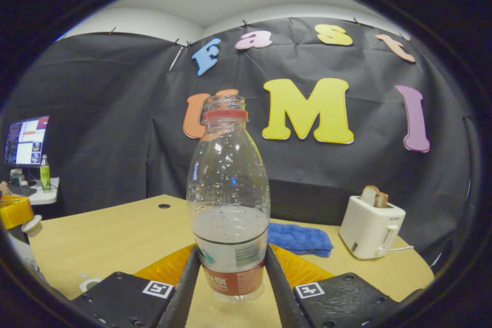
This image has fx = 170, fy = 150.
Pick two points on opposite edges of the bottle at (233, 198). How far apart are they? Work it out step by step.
Actual size ≈ 5.8 cm
Opposite edges: (187, 198), (269, 198)
Apparent size = 269 - 187 = 82 px
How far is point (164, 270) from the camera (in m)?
0.096
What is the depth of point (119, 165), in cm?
83.7
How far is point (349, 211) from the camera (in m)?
0.442
